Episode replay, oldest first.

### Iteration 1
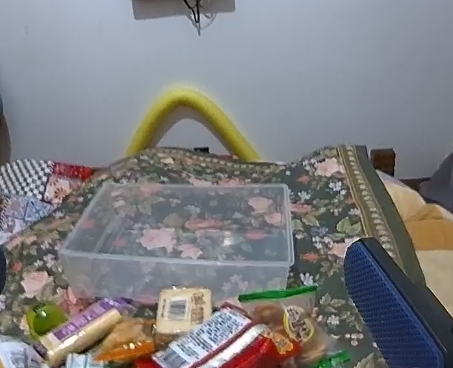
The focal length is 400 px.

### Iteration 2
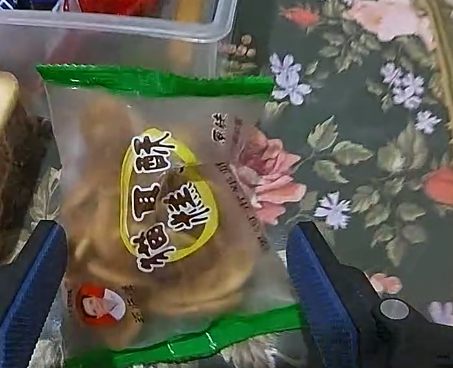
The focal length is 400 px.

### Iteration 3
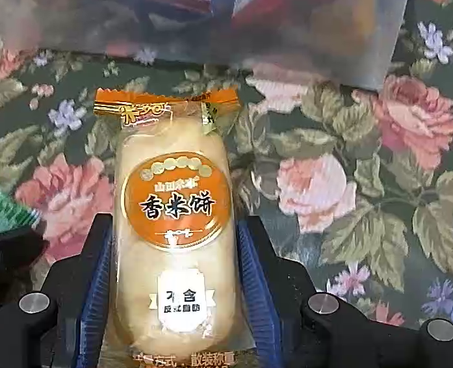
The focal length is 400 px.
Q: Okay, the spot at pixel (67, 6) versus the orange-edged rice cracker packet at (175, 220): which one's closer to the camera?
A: orange-edged rice cracker packet at (175, 220)
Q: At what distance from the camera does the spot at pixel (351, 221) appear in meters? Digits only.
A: 0.15
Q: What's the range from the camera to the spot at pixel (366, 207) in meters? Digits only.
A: 0.15
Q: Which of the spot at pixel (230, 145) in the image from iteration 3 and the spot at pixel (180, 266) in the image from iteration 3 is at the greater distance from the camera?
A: spot at pixel (230, 145) in the image from iteration 3
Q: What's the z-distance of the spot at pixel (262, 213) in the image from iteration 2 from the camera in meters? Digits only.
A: 0.15
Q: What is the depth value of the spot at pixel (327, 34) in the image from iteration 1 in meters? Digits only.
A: 1.48
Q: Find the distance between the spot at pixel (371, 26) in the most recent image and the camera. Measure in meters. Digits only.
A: 0.15
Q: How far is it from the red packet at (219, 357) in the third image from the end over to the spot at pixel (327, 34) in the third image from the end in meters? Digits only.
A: 1.44
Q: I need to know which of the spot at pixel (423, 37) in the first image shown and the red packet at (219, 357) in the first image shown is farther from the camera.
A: spot at pixel (423, 37) in the first image shown
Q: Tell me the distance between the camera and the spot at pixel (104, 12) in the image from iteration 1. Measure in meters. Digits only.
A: 1.49
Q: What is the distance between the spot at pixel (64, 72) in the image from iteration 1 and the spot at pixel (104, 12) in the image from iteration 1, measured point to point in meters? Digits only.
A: 0.33
